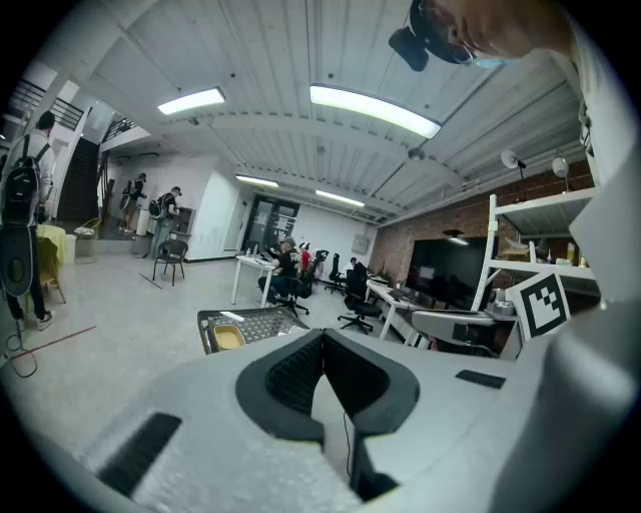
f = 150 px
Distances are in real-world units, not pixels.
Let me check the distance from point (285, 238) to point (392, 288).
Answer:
~2.61 m
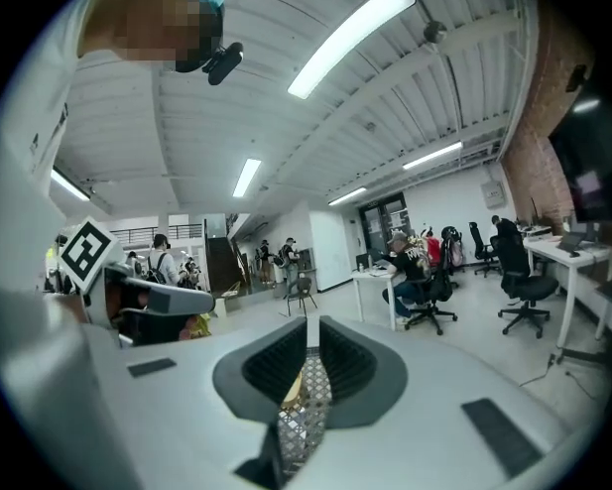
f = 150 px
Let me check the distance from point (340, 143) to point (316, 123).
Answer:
~0.68 m
